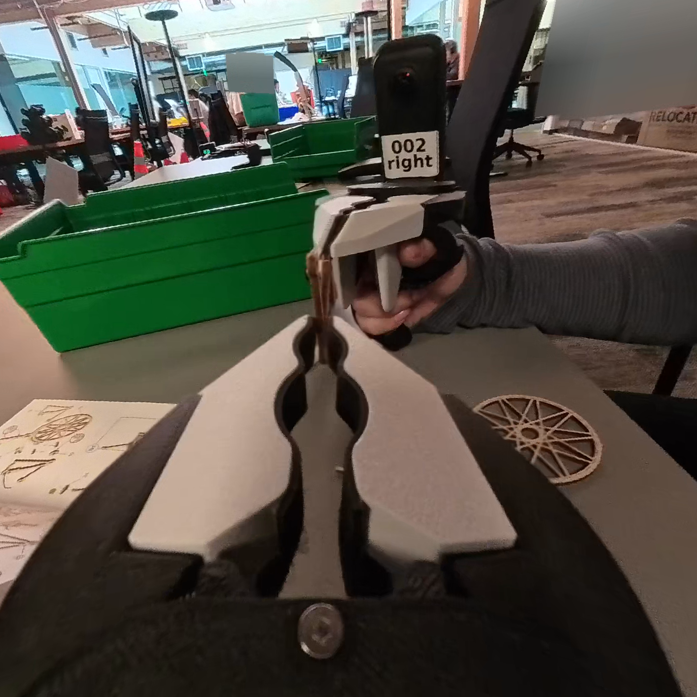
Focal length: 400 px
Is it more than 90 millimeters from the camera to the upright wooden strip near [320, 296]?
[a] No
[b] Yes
[b] Yes
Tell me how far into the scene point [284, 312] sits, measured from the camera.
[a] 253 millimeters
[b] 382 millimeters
[b] 382 millimeters
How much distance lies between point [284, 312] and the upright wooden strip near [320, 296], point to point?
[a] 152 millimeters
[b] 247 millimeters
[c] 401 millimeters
[b] 247 millimeters
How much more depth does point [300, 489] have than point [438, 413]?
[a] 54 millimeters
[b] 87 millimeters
[b] 87 millimeters
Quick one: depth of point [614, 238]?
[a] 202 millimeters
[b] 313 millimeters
[b] 313 millimeters
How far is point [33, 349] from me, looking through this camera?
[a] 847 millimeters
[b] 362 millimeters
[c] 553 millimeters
[b] 362 millimeters
